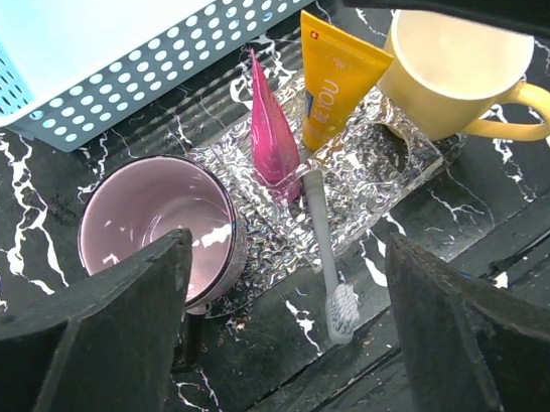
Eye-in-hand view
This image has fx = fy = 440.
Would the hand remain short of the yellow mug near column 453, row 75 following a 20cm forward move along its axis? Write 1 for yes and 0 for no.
0
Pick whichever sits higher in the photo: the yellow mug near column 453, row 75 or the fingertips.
The yellow mug near column 453, row 75.
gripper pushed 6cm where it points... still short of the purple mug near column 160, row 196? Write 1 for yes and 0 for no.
1
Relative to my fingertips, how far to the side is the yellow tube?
Right by 2.8cm.
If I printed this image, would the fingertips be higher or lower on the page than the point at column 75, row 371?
Higher.
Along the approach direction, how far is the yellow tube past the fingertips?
9.8cm.
